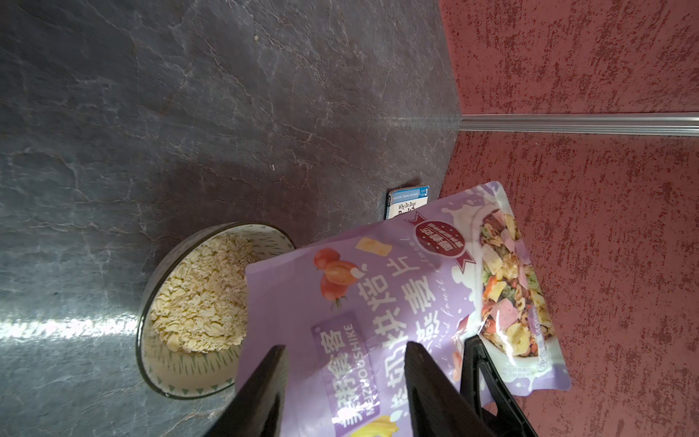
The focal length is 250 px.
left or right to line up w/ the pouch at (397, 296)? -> Measured against the claw, the pouch at (397, 296) lies right.
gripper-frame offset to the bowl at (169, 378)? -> The move that takes the tool tip to the bowl at (169, 378), in its own frame, is 10.8 cm to the left, 6.3 cm down and 3.0 cm forward.
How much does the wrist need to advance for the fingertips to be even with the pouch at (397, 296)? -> Counting only the direction the gripper points, the pouch at (397, 296) is ahead of the jaw tips by 5.0 cm.
